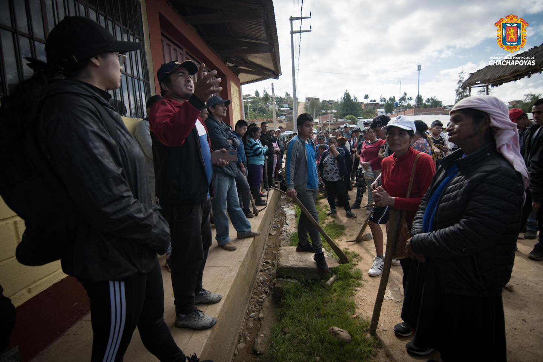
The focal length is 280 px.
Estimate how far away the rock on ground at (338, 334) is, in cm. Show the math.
Opposite edges: (328, 328), (351, 339)
Physical span ≈ 24.3 cm
Span in the image = √((351 − 328)² + (339 − 328)²) = 25 px
Distance from the camera = focal length × physical span ÷ span in the image = 280 × 24.3 ÷ 25 = 272.2 cm
